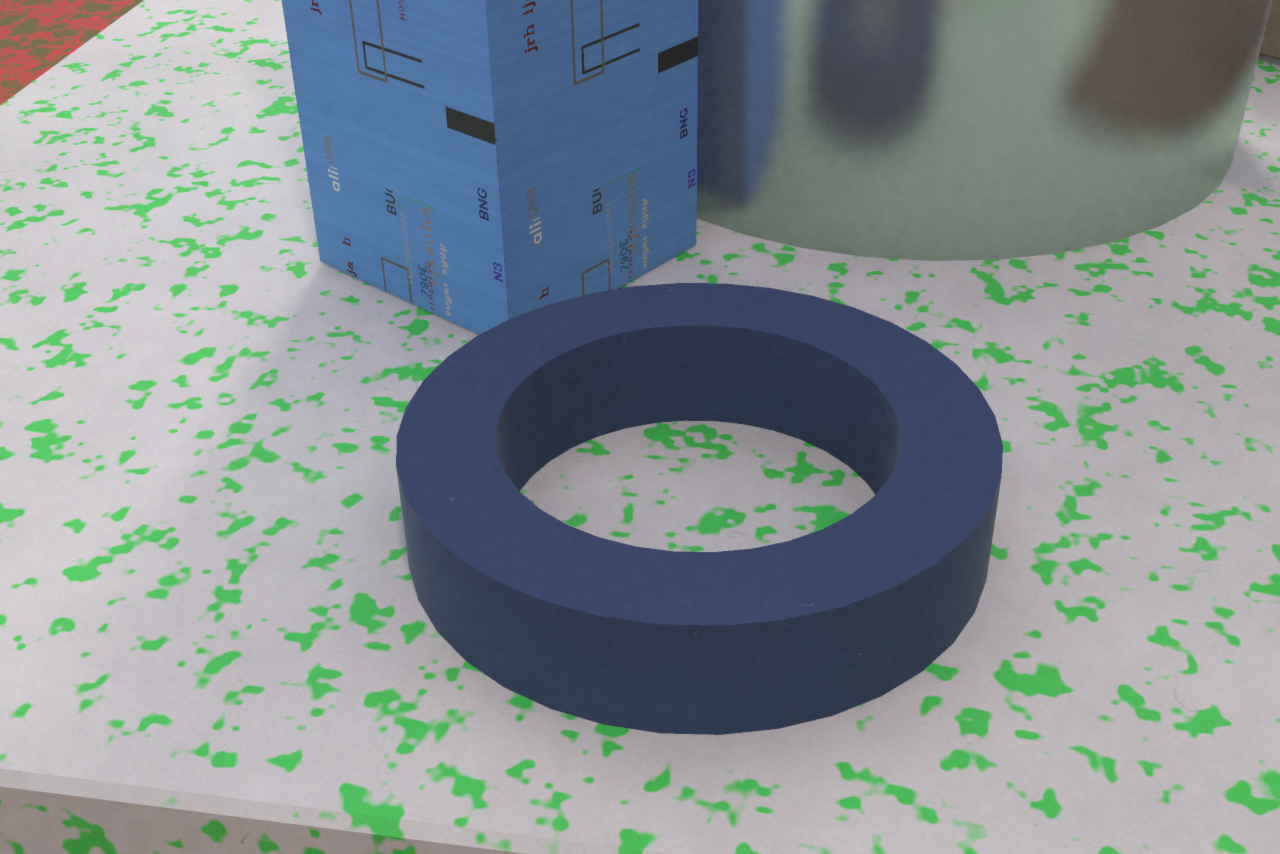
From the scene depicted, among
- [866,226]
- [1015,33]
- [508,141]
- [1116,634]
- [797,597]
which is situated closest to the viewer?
[797,597]

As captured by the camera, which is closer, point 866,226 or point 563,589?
point 563,589

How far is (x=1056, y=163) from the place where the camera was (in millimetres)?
377

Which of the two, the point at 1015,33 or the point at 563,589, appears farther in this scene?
the point at 1015,33

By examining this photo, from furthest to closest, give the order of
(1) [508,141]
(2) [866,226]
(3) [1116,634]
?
(2) [866,226] → (1) [508,141] → (3) [1116,634]

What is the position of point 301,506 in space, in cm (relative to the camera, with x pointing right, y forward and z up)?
(-6.9, 30.7, -1.6)

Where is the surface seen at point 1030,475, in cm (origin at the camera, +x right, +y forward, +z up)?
(8.0, 31.2, -1.0)

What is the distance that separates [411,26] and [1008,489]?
16.1 cm

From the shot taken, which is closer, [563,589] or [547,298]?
[563,589]

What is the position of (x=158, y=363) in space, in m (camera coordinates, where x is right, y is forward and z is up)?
(-0.112, 0.354, 0.015)

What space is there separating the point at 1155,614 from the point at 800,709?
0.07 metres

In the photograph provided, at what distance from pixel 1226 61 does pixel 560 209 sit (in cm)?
17.9

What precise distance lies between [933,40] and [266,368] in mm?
174

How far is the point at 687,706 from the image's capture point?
24.9cm

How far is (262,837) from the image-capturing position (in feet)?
0.80

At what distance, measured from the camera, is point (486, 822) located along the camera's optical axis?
9.34 inches

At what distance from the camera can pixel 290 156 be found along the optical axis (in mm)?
452

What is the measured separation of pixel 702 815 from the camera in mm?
238

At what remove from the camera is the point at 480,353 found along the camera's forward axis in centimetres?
30.9

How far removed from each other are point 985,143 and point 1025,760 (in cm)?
17.8

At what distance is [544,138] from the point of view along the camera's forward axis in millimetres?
338

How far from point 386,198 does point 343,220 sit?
0.070 feet

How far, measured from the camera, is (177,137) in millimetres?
465
